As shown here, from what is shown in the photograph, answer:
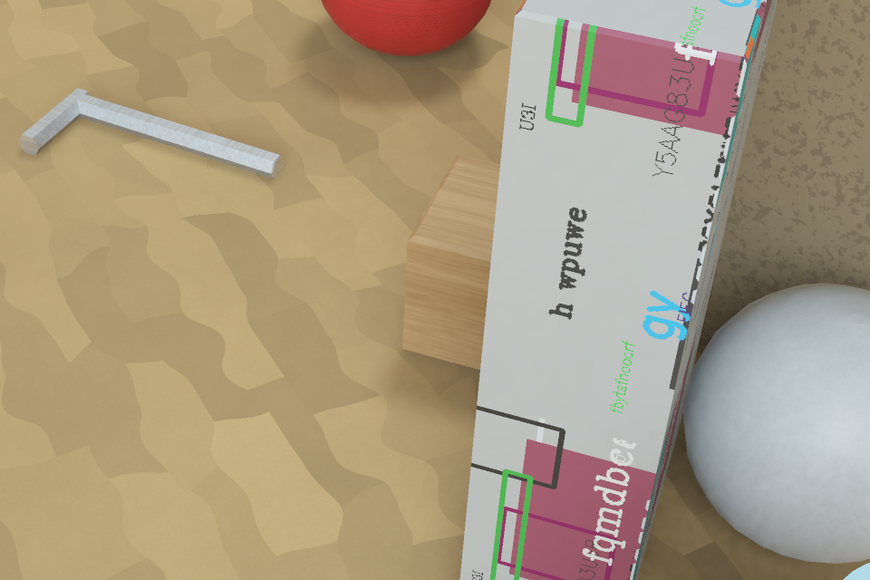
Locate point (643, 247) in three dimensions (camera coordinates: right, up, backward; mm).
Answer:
(37, 7, -256)

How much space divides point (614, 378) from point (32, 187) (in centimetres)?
24.7

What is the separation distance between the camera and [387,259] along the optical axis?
0.439 meters

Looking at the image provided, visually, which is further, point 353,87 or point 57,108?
point 353,87

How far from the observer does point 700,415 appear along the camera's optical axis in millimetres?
338

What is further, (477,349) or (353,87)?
(353,87)

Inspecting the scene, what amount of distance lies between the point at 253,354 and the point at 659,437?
0.154 m

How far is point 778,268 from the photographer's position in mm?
381

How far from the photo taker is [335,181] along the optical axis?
1.533ft

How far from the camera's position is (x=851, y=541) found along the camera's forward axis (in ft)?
1.070

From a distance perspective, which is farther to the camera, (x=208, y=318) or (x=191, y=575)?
(x=208, y=318)

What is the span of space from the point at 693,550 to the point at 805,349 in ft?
0.215

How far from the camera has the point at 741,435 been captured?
32.6cm

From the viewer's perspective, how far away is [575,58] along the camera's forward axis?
236mm

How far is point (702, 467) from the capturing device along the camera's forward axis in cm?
34.0

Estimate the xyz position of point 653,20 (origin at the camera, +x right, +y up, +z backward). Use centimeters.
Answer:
(3.5, 4.4, -23.5)

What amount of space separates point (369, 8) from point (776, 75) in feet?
0.594

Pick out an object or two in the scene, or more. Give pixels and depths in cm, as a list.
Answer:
- ball [788, 422]: 31.9 cm
